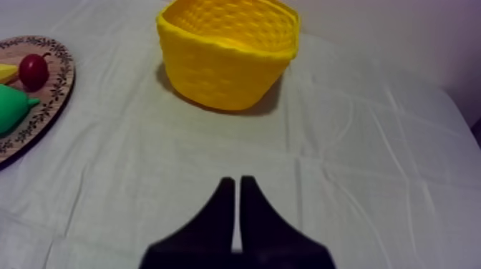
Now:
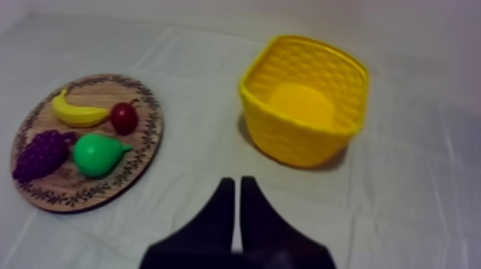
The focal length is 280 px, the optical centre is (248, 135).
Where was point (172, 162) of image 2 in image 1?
[83, 114]
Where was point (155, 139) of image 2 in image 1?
[64, 91]
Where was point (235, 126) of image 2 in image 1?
[153, 75]
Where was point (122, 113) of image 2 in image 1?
[31, 65]
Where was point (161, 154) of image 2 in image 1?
[71, 106]
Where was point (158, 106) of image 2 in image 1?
[71, 60]
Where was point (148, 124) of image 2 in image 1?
[59, 77]
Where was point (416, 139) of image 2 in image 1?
[355, 90]
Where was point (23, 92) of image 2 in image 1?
out of view
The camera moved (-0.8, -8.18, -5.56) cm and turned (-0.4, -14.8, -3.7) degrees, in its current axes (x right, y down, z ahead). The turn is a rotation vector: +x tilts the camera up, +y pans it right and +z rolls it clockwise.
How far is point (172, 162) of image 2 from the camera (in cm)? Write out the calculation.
Same point in image 1: (83, 114)
Lens distortion: too large to triangulate
Estimated depth ~ 40.9 cm
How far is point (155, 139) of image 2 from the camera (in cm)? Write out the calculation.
Same point in image 1: (64, 91)
Lens distortion: too large to triangulate
Estimated depth ~ 41.9 cm
